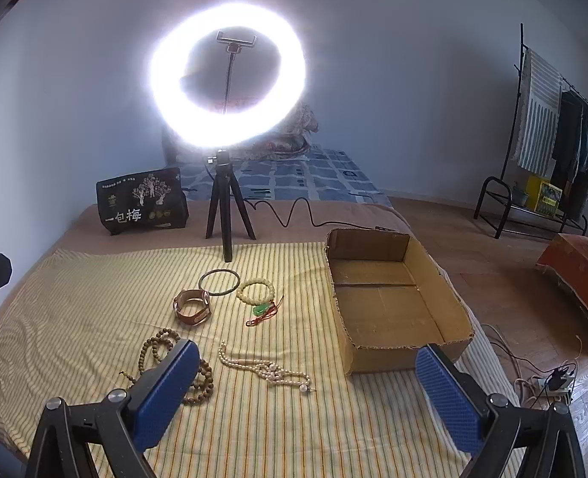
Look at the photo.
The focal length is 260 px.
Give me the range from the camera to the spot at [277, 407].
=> 23.8 cm.
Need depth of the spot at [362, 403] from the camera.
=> 24.1 cm.
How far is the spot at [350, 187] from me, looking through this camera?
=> 95.2 cm.
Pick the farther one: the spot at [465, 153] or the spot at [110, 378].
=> The spot at [465, 153].
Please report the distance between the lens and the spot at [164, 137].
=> 115.1 cm.
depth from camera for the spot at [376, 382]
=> 26.5 cm.
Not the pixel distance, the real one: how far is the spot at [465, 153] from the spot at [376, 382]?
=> 205.0 cm.
